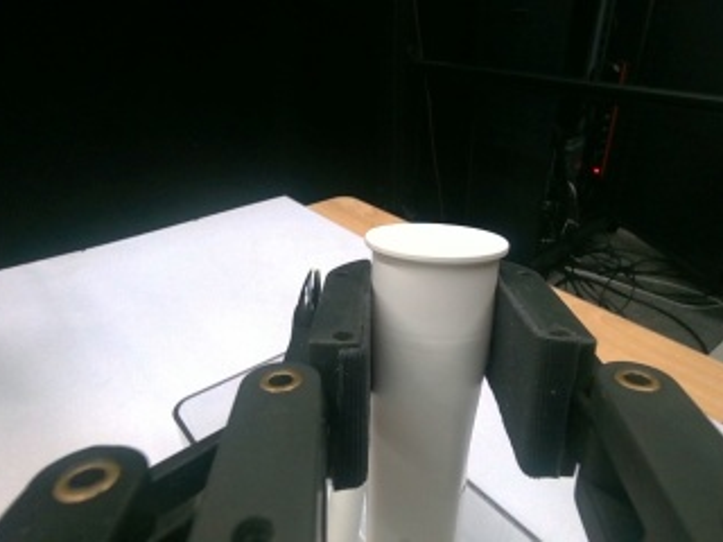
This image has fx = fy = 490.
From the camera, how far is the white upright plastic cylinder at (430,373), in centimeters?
~9.0 centimeters.
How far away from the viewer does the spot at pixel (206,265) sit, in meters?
~0.501 meters.
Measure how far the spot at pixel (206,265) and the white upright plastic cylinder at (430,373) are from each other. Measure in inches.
~17.5 inches.
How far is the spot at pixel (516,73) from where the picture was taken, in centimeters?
~117.1 centimeters.
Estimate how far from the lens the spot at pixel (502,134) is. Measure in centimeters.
~156.7 centimeters.
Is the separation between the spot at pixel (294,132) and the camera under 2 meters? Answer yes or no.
Yes.
